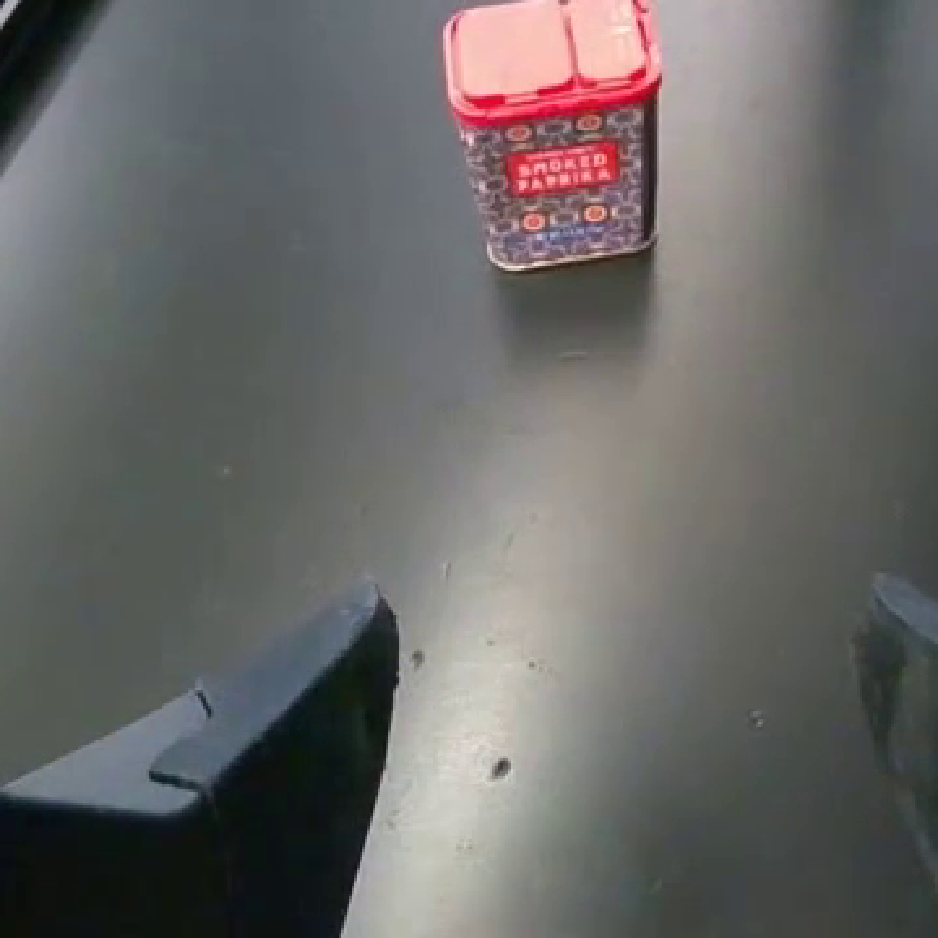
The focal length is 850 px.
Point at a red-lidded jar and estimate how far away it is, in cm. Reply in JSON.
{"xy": [551, 131], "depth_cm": 26.7}
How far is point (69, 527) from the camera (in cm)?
30.9
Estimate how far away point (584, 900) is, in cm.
24.4
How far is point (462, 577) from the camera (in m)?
0.29
